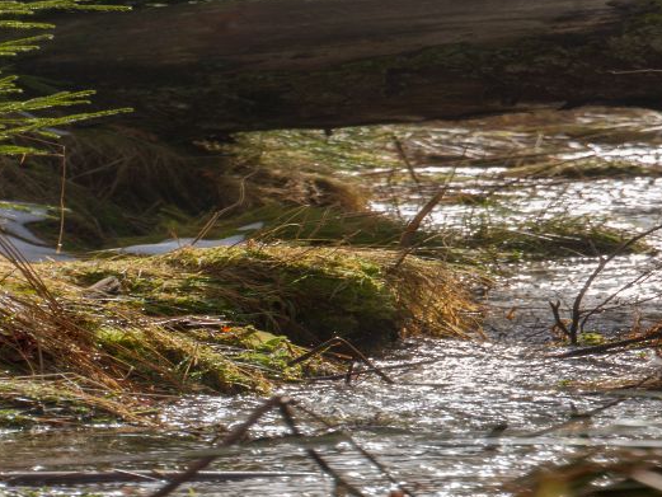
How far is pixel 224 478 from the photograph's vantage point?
5093mm

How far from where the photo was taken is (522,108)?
1237 centimetres

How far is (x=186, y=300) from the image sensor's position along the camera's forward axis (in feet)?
27.1

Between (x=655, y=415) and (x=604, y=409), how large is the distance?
0.19 meters

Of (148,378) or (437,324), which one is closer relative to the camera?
(148,378)

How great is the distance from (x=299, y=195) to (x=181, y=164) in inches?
25.0

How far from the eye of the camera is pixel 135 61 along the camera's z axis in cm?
1293

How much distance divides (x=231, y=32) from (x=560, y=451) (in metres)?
7.34

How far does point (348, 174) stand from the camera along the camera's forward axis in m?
15.4

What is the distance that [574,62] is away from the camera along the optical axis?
1153 centimetres

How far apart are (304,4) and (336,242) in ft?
10.7

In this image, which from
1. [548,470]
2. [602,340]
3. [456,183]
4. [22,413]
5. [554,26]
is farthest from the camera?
[456,183]

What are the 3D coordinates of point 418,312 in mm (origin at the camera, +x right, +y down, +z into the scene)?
(297, 215, 8962)

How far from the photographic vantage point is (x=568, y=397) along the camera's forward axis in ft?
21.9

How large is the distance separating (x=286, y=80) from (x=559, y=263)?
186cm

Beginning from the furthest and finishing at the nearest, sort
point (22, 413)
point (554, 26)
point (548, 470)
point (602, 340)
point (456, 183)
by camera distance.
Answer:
point (456, 183), point (554, 26), point (602, 340), point (22, 413), point (548, 470)

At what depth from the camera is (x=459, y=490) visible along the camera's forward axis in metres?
4.86

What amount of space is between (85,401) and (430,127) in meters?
13.7

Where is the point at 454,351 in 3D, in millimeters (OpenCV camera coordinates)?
(381, 318, 8165)

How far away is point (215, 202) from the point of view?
526 inches

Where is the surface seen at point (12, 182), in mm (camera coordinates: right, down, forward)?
(-1462, -303, 12119)

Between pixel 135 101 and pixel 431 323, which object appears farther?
pixel 135 101

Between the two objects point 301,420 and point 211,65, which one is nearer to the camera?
point 301,420
